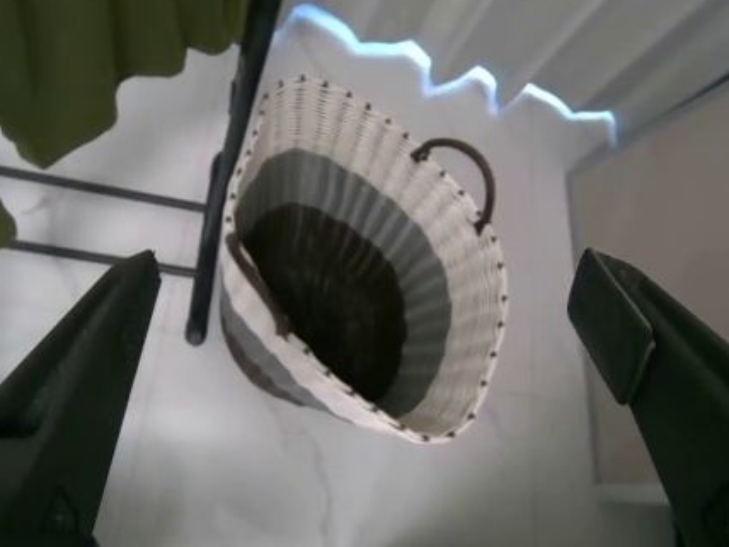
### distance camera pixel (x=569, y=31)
Approx. 126.5cm.

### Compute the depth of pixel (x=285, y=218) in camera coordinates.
Approx. 103.0cm.

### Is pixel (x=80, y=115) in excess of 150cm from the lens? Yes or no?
No.

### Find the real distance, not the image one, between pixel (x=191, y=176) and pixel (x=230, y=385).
Approx. 44.7cm.

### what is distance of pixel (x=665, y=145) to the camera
Approx. 127.1cm.

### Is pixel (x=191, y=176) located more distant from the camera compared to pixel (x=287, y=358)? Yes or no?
Yes.

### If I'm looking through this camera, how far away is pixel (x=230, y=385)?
Approx. 104.4cm.

